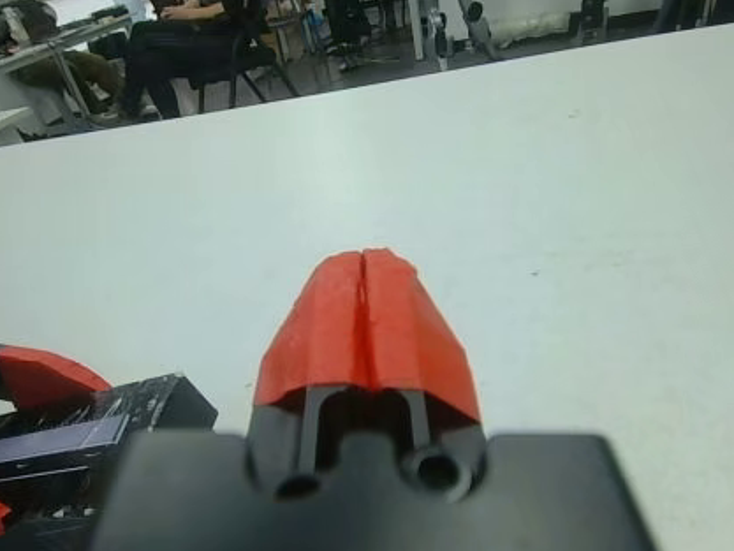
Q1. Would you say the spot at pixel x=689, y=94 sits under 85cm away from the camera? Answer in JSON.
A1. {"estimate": true}

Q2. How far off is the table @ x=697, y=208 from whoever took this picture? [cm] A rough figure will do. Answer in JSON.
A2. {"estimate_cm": 26}

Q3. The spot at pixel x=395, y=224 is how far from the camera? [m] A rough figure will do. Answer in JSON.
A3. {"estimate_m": 0.31}

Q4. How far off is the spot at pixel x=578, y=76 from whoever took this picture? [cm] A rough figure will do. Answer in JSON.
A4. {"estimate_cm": 45}

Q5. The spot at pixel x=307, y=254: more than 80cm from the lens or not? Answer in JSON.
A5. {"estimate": false}

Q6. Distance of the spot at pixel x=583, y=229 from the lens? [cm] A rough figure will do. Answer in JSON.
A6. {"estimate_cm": 27}

